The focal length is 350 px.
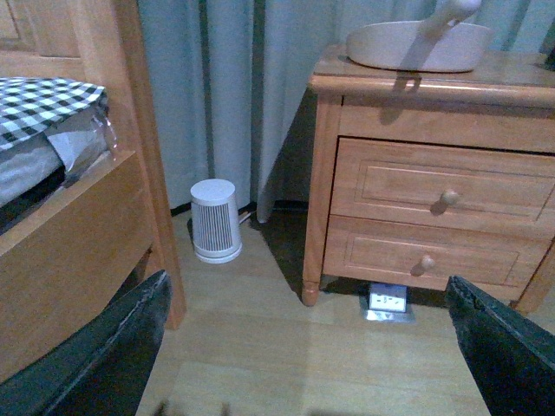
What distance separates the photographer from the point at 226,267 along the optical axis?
0.895m

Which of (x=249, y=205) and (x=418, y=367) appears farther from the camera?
(x=249, y=205)

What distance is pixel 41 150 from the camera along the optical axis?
0.371 metres

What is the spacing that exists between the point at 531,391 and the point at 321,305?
73.5 centimetres

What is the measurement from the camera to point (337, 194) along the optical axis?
23.60 inches

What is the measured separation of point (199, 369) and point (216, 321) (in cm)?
11.4

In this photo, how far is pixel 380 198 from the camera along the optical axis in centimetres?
58.6

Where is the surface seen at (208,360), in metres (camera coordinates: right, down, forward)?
(-0.133, 0.287, 0.672)

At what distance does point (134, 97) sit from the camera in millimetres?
469

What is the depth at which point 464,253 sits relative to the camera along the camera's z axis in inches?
23.93

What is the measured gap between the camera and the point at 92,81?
1.480ft

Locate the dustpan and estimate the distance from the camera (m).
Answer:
(416,44), 0.490 m

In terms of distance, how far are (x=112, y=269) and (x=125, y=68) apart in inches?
10.23

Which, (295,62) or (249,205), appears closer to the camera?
(295,62)

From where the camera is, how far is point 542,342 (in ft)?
0.243

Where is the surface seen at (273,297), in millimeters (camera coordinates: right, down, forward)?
(-8, 198, 806)

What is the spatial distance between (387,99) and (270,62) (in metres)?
0.396

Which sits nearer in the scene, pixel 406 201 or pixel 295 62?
pixel 406 201
